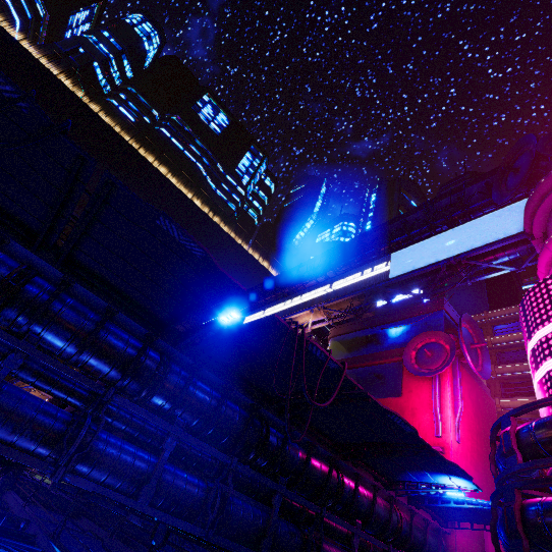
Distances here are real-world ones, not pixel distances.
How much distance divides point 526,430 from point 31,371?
16458 mm

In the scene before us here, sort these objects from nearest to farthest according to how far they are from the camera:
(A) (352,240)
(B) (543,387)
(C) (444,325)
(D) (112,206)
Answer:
(D) (112,206) → (B) (543,387) → (C) (444,325) → (A) (352,240)

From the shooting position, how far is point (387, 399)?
2746 centimetres

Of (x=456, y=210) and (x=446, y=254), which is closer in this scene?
(x=446, y=254)

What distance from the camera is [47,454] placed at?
26.3 feet

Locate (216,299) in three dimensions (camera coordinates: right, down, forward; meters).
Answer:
(-1.63, 0.67, 8.71)

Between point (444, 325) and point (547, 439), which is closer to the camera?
point (547, 439)

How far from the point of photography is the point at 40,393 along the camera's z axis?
5712cm

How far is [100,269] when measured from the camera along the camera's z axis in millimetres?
9470

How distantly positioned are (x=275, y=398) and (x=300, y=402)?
998 mm

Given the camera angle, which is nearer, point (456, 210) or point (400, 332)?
point (400, 332)

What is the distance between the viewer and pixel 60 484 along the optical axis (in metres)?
8.97

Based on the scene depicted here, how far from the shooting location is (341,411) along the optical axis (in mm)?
12115

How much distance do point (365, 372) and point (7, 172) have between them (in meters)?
30.5

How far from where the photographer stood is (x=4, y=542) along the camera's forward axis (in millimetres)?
6980

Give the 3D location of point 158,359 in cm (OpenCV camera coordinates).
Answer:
(-405, 287, 1086)

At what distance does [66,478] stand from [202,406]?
14.4 feet

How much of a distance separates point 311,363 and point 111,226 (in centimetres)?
684

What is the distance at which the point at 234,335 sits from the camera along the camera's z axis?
399 inches

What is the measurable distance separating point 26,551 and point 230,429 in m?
6.31

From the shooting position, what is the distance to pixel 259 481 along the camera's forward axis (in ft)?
38.3

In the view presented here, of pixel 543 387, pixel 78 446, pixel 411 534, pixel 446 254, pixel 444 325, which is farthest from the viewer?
pixel 446 254

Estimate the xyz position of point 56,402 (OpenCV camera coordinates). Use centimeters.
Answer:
(-2423, 1404, 3406)
